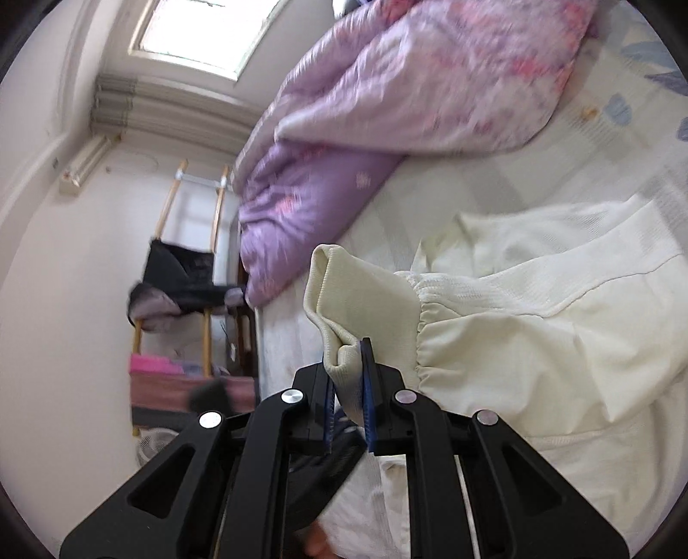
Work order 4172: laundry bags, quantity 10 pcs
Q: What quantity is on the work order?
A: The work order lists a quantity of 10 pcs.
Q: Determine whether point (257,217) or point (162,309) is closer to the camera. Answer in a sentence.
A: Of point (257,217) and point (162,309), the lower depth value goes to point (257,217).
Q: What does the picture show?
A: A black gripper holds the edge of a cream-coloured garment lying on a bed, with a floral cover and a ladder-like rack hung with fabric in the background.
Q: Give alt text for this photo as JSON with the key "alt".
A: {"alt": "Black gripper pinching a cream garment on a bed in a bright room"}
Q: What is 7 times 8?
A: 7 times 8 is 56.
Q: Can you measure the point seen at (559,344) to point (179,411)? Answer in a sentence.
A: The estimated distance from point (179,411) to the point seen at (559,344) is 163.3 cm.
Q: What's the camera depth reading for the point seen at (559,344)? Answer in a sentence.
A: The distance between the lens and the point seen at (559,344) is 14.7 cm.
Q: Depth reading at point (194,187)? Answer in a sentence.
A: The estimated depth of point (194,187) from the camera is 223.7 cm.
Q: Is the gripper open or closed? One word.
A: Closed
